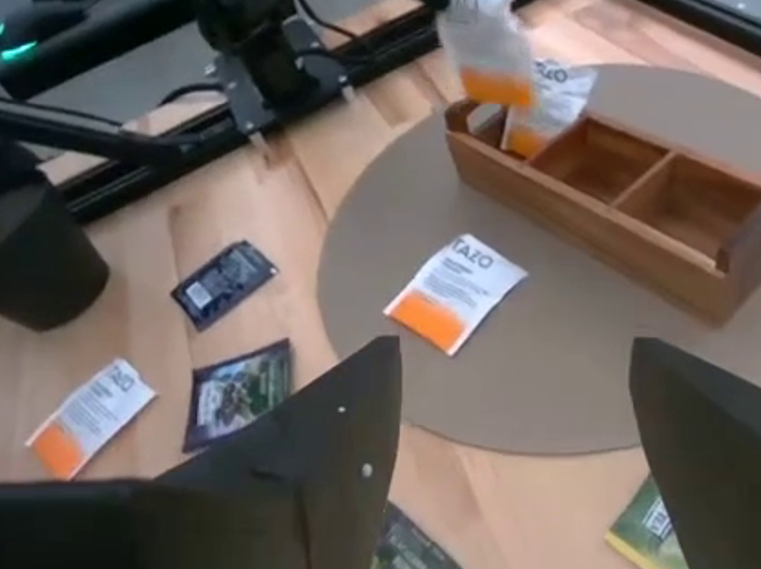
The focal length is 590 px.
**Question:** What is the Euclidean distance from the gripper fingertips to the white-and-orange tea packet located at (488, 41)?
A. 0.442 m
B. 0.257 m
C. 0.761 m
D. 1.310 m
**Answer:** B.

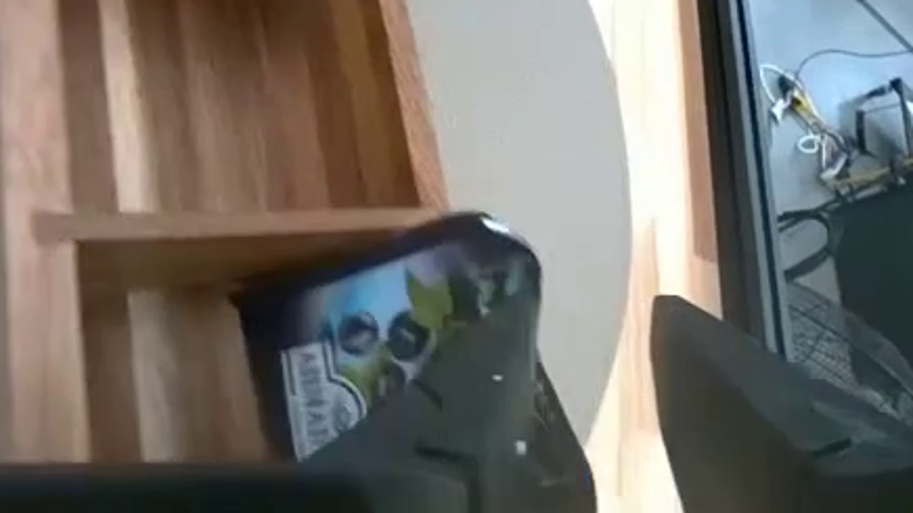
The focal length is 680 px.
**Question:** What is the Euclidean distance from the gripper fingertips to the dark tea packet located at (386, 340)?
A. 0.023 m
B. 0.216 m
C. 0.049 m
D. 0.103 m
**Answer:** C.

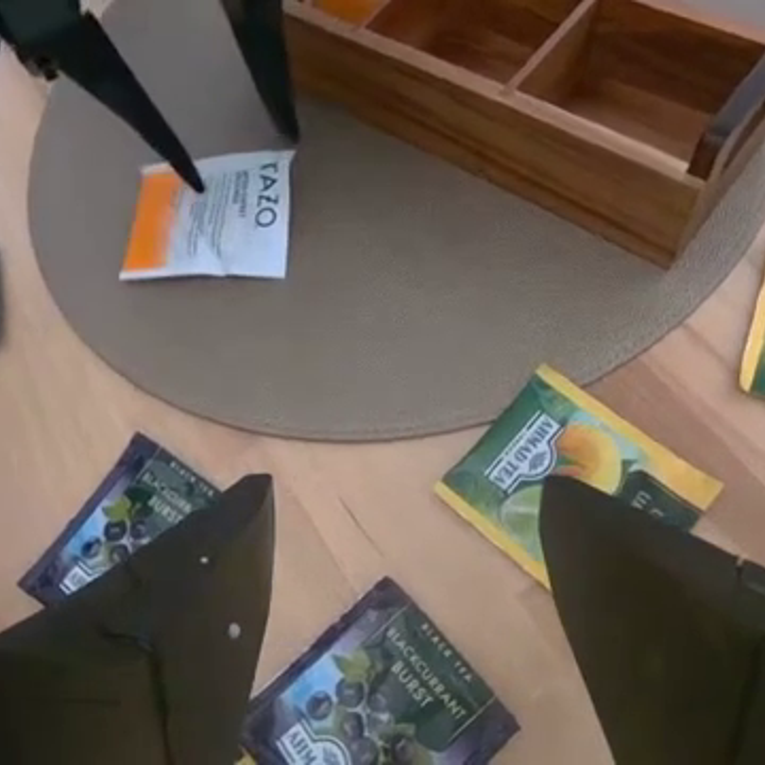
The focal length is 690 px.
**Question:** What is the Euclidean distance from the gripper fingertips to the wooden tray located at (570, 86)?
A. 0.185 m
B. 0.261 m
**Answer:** B.

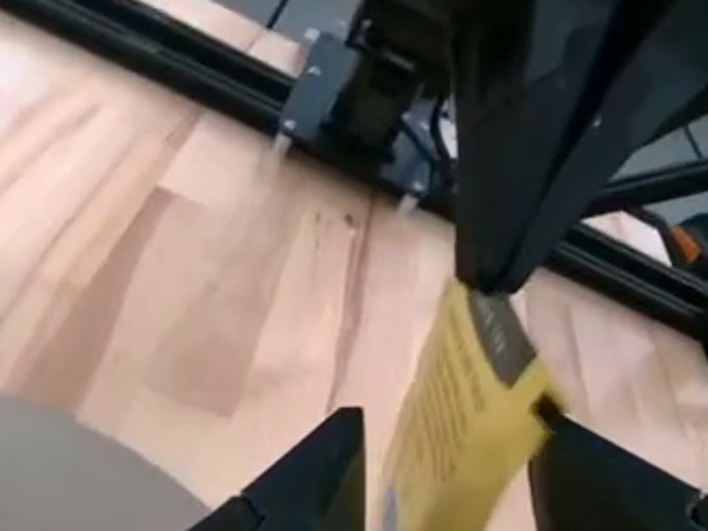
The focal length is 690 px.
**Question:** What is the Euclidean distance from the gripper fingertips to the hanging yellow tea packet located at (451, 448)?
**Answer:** 0.012 m

